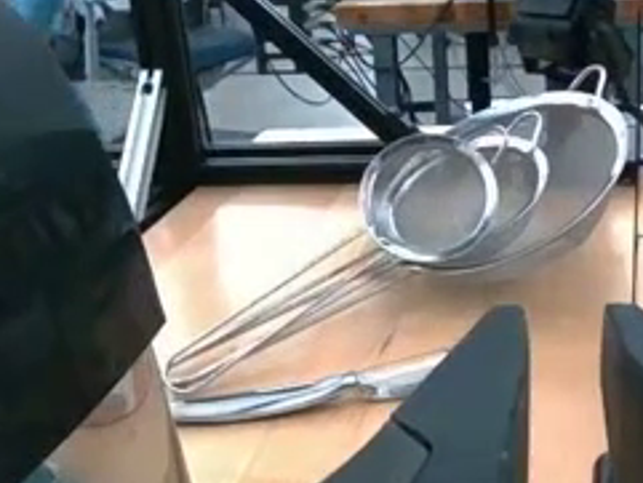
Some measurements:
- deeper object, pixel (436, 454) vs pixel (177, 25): Pixel (177, 25).
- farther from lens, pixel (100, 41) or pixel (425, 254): Pixel (100, 41).
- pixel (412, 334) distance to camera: 51.0 centimeters.
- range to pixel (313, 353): 50.5 centimeters.
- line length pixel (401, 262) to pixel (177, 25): 35.7 centimeters.
